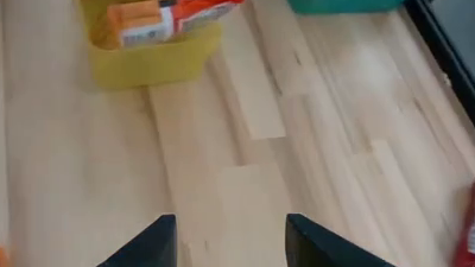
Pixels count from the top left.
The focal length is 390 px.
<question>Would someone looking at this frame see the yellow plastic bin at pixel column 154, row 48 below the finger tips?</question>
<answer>No.</answer>
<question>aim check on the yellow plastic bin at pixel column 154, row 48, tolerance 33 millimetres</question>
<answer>No.</answer>
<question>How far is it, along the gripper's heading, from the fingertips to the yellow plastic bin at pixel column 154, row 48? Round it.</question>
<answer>10 inches.</answer>
